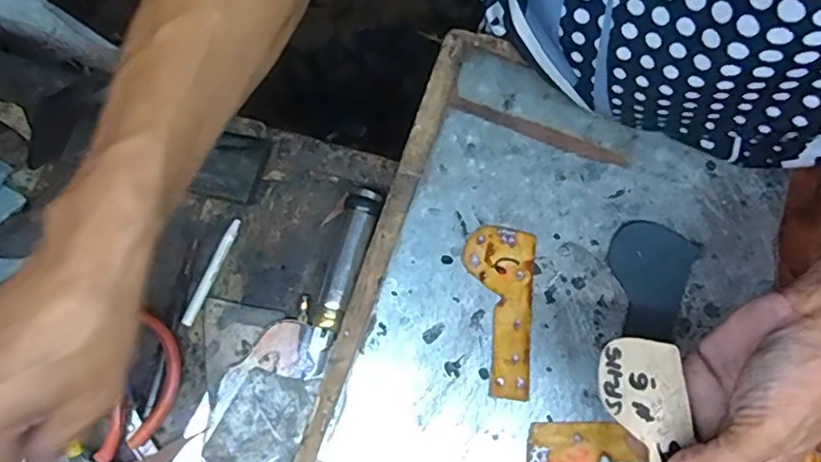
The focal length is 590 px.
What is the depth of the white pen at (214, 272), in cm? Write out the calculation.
Opposite edges: (239, 218), (184, 326)
Physical span across the view ~ 9.1 cm
Span in the image = sqrt((239 - 184)**2 + (326 - 218)**2) = 121 px
Distance = focal length * physical span / span in the image = 590 * 9.1 / 121 = 44.4 cm
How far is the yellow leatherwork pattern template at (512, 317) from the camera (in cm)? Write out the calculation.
Opposite edges: (500, 226), (492, 396)
Physical span across the view ~ 12.1 cm
Span in the image = sqrt((500 - 492)**2 + (396 - 226)**2) = 170 px
Distance = focal length * physical span / span in the image = 590 * 12.1 / 170 = 42.0 cm
